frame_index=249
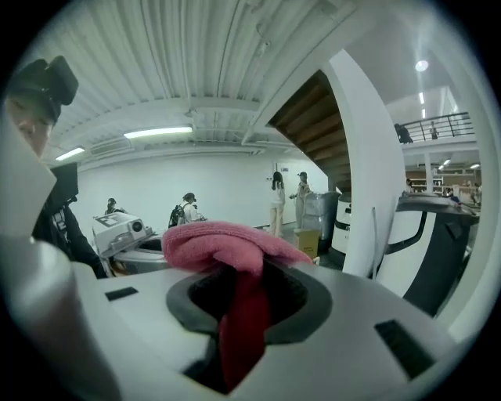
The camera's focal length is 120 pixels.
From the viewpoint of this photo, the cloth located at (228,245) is 0.09m away.
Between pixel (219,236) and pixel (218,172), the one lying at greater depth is pixel (218,172).
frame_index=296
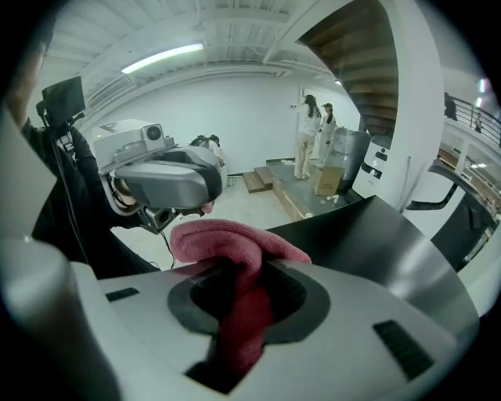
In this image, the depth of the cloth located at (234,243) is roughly 0.09m.
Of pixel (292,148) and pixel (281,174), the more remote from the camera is pixel (292,148).
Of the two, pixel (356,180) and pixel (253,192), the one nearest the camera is pixel (356,180).
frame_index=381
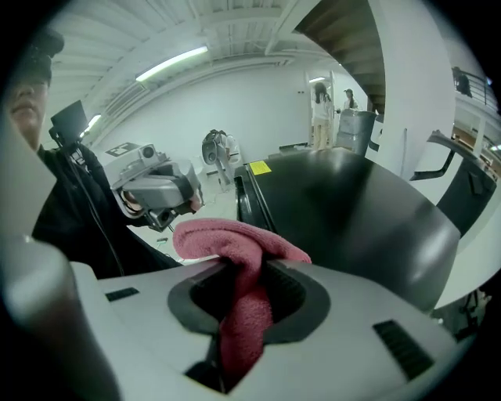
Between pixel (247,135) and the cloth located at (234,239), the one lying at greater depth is pixel (247,135).
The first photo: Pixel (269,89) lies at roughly 1.26m from the camera.
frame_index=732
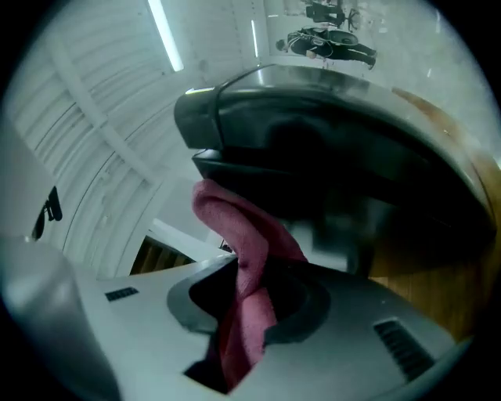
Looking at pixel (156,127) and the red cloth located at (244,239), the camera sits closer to the red cloth located at (244,239).
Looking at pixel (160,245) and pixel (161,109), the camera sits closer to pixel (161,109).
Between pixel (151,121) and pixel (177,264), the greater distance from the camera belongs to pixel (177,264).
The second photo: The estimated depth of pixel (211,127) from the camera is 2.52m.
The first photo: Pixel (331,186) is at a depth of 2.68m.
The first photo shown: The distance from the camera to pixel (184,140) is 2.70m.
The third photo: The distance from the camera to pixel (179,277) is 0.06m.
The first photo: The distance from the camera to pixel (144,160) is 2.45m.
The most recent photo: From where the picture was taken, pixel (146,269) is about 1.36m away.
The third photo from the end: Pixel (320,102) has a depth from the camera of 2.45m.
